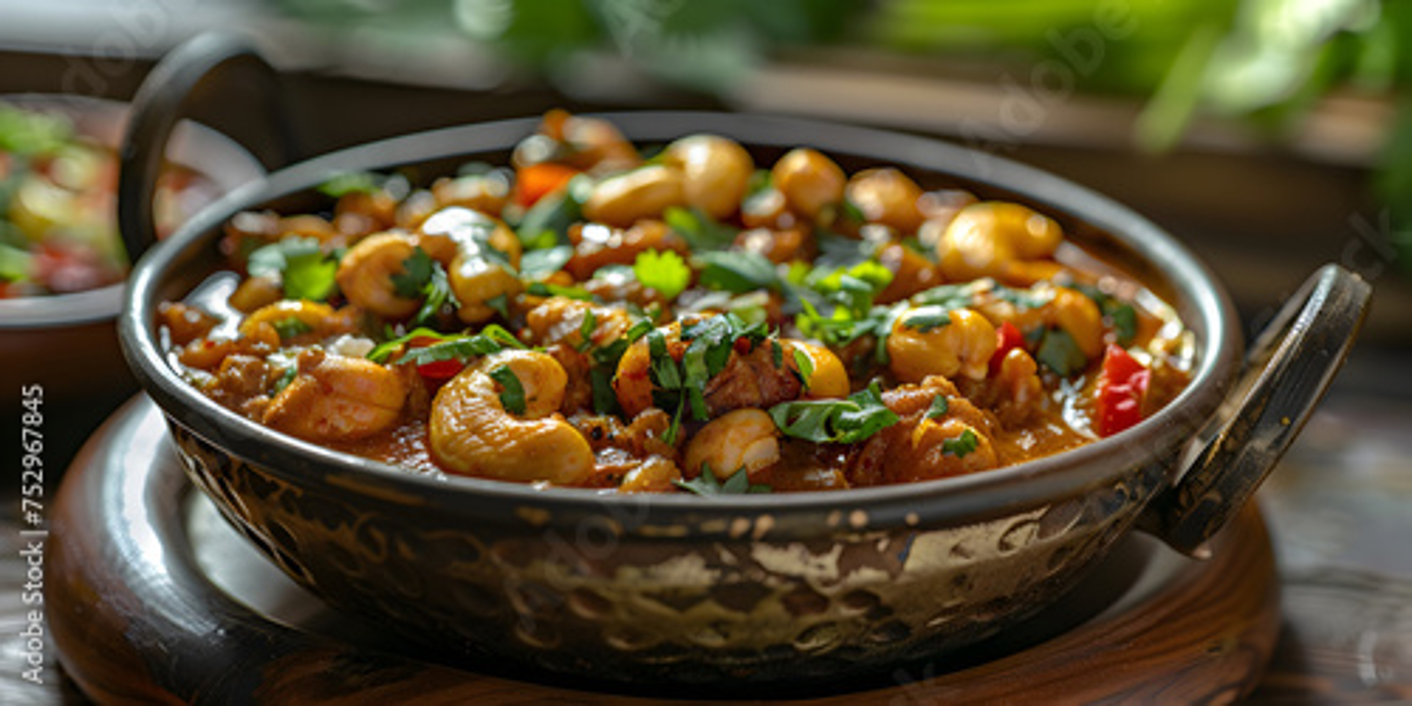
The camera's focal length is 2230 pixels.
which of the bowl rim at (713, 509) and the red bell pepper piece at (1119, 391) does the camera see from farther away Answer: red bell pepper piece
How long is the bowl rim at (713, 509), as best you can tell, in centimeters? Number only. Answer: 15.5
How long is the curry dish please, in centimeters? Number only. Answer: 16.8
Estimate depth: the curry dish. Measure in centimeters. Number only. Answer: 34.1
